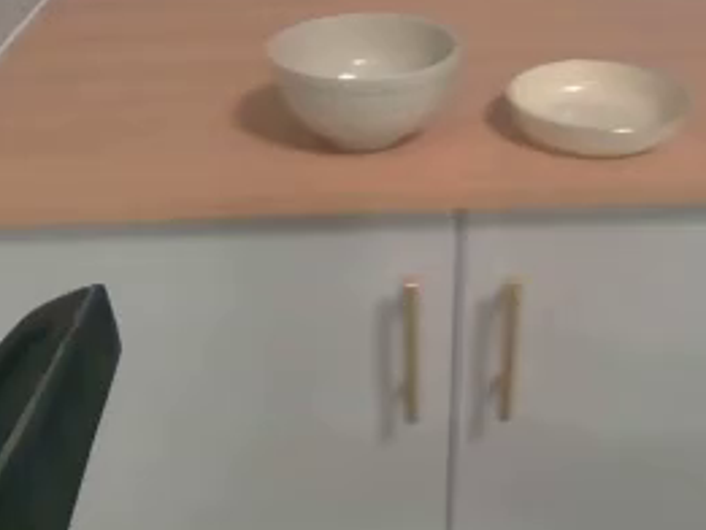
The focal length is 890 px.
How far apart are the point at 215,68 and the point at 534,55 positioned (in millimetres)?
291

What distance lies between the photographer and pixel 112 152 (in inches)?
25.70

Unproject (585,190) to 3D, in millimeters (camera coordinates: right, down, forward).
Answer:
(161, -51, 610)

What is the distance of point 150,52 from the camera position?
2.789 ft

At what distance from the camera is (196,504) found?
0.807m

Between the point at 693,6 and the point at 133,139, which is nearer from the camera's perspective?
the point at 133,139

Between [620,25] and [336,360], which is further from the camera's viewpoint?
[620,25]

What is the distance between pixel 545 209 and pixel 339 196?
15.1cm

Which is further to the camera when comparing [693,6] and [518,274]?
[693,6]

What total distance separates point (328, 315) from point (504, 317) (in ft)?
0.449

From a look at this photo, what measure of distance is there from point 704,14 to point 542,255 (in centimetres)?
42.0

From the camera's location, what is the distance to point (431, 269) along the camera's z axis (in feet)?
2.181

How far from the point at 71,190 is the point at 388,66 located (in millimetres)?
270

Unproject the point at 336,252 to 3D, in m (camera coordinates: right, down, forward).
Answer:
(-0.011, -0.008, 0.653)

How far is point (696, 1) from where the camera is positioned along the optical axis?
95.3 centimetres

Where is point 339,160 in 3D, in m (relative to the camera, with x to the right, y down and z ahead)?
(-0.009, -0.074, 0.644)

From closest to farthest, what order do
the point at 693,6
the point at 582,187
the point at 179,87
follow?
the point at 582,187
the point at 179,87
the point at 693,6

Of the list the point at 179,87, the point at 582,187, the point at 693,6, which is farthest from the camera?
the point at 693,6

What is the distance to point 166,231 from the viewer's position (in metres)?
0.636

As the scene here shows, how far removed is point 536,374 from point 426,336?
104mm

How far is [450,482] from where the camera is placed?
802 millimetres

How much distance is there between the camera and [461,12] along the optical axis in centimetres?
93.9

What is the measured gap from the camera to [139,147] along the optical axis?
66.2 cm
